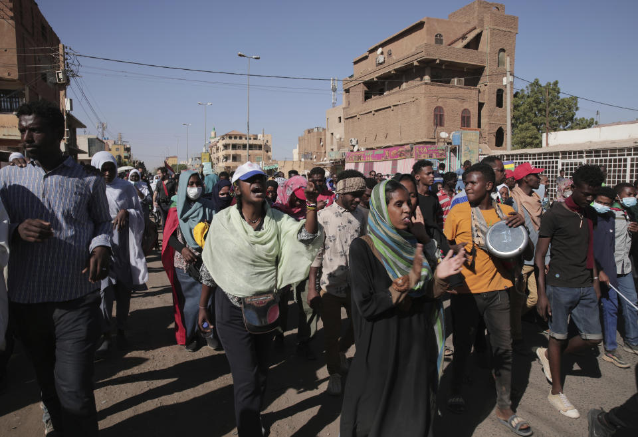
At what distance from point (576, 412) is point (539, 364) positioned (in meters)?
1.07

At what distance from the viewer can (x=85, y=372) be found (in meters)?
2.40

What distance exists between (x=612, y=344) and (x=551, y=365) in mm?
1596

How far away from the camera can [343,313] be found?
627cm

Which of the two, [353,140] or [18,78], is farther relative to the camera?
[353,140]

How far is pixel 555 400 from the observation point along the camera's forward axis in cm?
360

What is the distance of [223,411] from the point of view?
3582mm

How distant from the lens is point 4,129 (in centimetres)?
2356

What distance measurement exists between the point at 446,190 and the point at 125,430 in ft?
23.1

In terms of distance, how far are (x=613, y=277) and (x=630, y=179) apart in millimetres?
10482

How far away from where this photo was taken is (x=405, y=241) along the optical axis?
246 centimetres

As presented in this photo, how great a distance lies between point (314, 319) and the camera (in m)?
4.64

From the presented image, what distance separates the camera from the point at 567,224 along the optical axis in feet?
11.9

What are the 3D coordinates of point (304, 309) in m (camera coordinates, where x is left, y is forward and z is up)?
(0.18, 4.74, -1.07)

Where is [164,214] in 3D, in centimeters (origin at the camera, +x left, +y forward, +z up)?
(386, 1004, 10)

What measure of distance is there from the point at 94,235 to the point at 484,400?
3.58 m

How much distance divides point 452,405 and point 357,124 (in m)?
40.5

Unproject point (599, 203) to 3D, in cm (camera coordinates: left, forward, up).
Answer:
(-292, 419, 15)

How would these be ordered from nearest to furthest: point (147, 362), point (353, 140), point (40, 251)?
point (40, 251) → point (147, 362) → point (353, 140)

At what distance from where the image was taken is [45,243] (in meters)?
2.42

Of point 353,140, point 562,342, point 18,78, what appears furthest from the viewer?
point 353,140

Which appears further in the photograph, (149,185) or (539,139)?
(539,139)

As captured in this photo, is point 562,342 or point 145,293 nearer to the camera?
point 562,342
